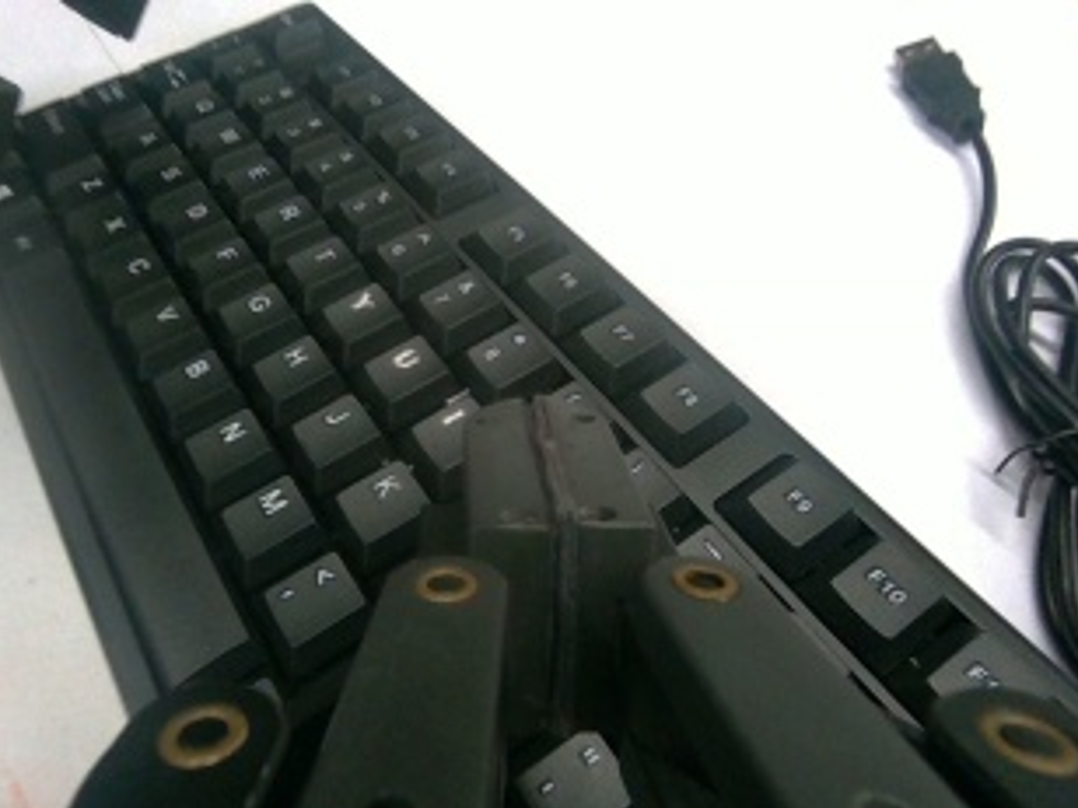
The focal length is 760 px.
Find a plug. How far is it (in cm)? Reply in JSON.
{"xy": [939, 89], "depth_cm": 22.7}
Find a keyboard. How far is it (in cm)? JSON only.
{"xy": [278, 281], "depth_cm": 17.8}
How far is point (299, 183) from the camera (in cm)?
19.6
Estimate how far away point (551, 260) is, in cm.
17.3
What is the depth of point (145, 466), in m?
0.148
